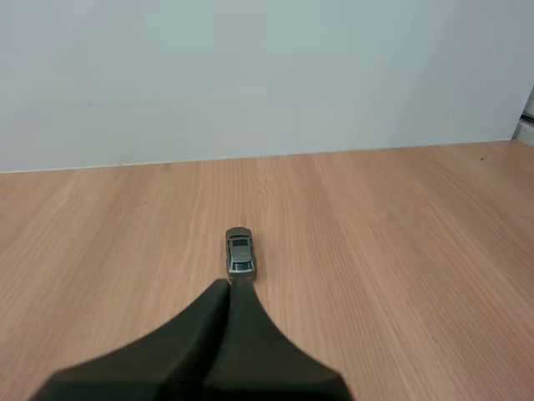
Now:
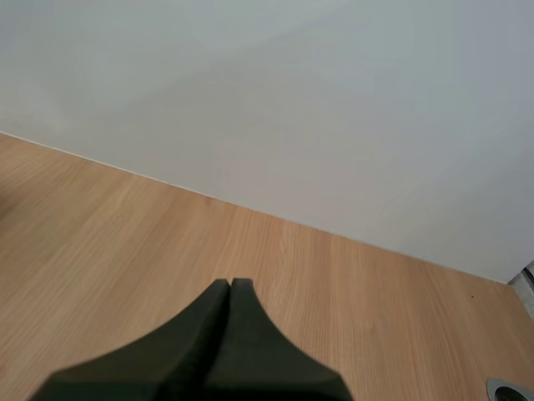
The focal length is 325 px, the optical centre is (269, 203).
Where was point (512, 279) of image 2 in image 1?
[514, 132]
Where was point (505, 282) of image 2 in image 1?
[508, 138]
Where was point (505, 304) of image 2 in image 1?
[518, 155]
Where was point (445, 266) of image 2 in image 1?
[442, 144]
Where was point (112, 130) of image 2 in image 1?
[33, 126]
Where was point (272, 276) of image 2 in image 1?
[259, 206]
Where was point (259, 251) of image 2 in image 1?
[236, 189]
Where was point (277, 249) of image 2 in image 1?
[256, 182]
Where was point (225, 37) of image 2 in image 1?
out of view
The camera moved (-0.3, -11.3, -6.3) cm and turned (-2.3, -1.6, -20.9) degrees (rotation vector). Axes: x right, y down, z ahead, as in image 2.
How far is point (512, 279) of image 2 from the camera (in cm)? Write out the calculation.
Match in image 1: (514, 132)
Lens distortion: small
With the camera's turn undone = (514, 132) rotated by (2.3, 1.6, 20.9) degrees = (541, 213)
Shift in y = 213 - 279 = -66 px
Pixels from centre = 213 - 203 = 10 px
Depth = (focal length * move down - pixels from centre * move ahead) / shift = (325 * (-11.3) - 10 * (-6.3)) / (-66) = (-3672.5 - (-63)) / (-66) = -3609.5 / (-66) = 54.7 cm
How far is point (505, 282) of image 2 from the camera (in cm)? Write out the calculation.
Match in image 1: (508, 138)
Lens distortion: small
With the camera's turn undone = (508, 138) rotated by (2.3, 1.6, 20.9) degrees = (533, 217)
Shift in y = 217 - 282 = -65 px
Pixels from centre = 217 - 203 = 14 px
Depth = (focal length * move down - pixels from centre * move ahead) / shift = (325 * (-11.3) - 14 * (-6.3)) / (-65) = (-3672.5 - (-88.2)) / (-65) = -3584.3 / (-65) = 55.1 cm
